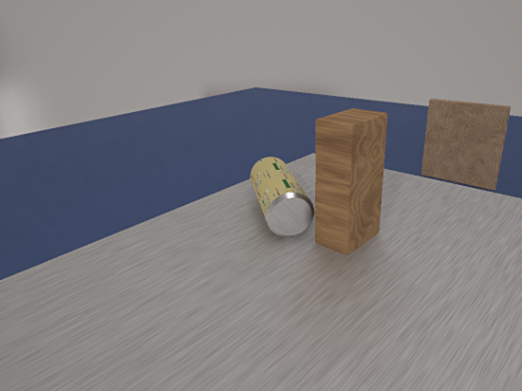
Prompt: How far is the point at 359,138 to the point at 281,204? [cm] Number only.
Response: 11

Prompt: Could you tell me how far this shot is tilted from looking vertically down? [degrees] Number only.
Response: 67

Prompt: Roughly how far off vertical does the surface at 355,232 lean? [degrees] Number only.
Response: 0

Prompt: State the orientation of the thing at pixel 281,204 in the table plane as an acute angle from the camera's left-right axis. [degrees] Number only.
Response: 81

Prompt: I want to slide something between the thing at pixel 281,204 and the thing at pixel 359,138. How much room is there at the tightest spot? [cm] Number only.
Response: 1

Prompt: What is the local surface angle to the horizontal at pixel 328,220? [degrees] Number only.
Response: 90

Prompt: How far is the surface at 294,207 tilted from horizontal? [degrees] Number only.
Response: 90

